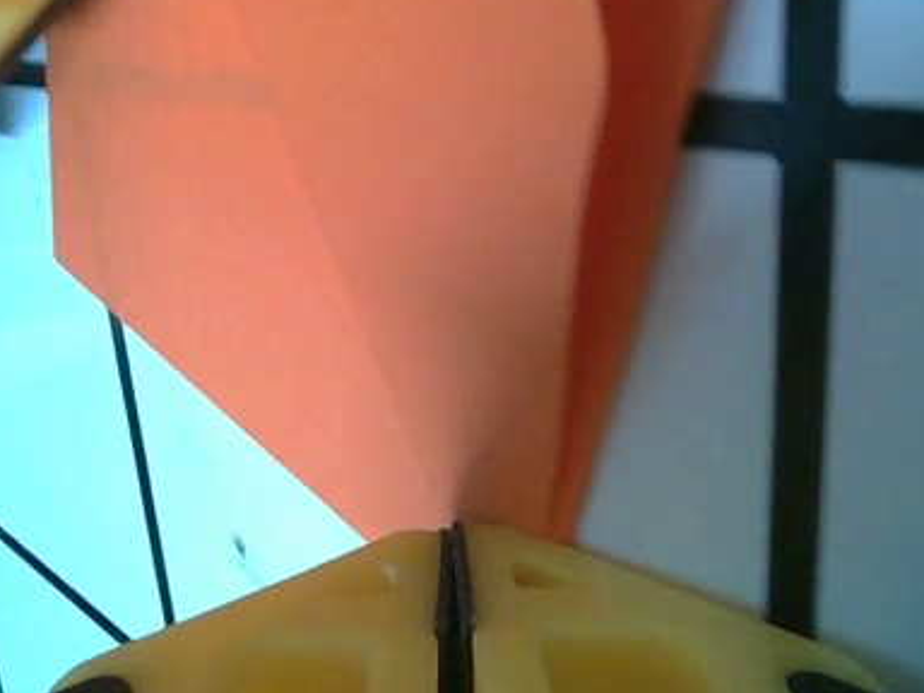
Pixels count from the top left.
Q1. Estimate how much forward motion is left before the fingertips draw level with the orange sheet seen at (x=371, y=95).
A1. 1.6 cm along the approach axis.

